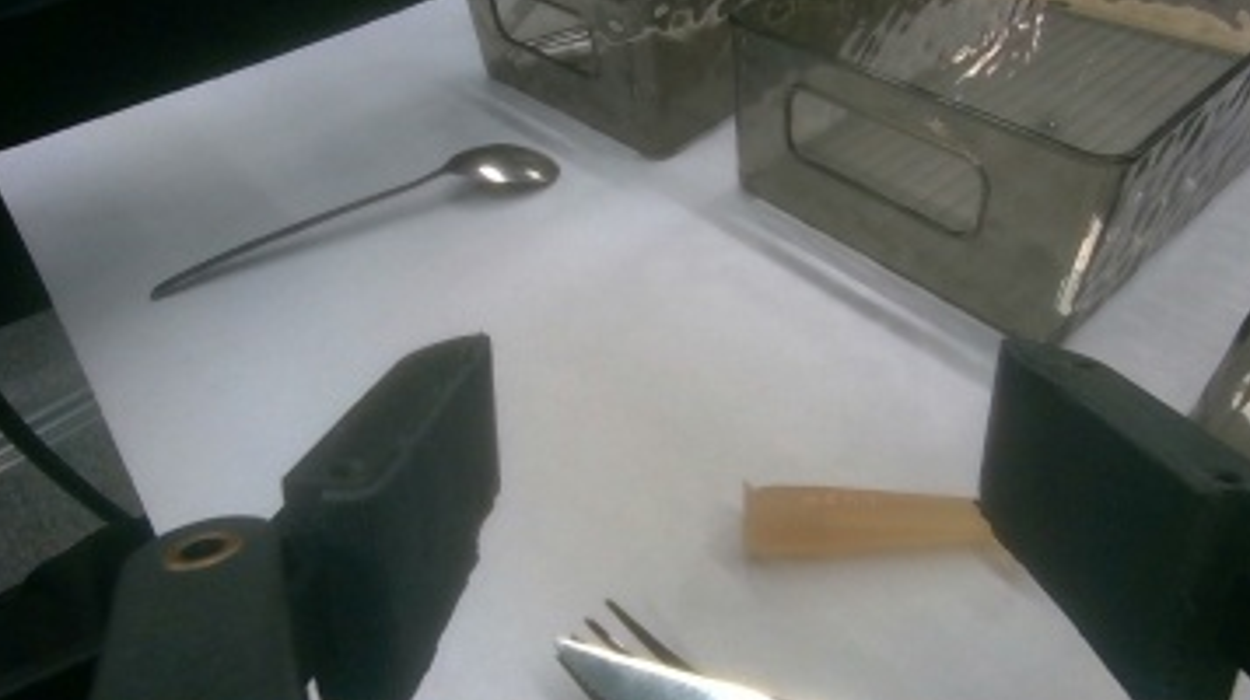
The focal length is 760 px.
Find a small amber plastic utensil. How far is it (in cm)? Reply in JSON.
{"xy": [803, 519], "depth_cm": 20.2}
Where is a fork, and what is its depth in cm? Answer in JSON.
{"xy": [639, 631], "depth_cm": 19.8}
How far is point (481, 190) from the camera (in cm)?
35.3
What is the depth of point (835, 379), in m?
0.256
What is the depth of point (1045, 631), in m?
0.191
